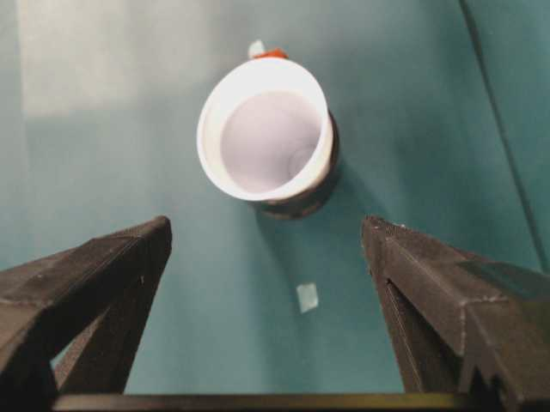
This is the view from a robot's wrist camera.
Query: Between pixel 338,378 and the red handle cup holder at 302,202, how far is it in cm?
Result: 11.5 centimeters
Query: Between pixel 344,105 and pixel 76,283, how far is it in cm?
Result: 32.9 centimeters
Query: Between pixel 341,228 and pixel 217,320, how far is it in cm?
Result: 10.3 centimeters
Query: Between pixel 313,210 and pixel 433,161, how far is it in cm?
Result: 8.9 centimeters
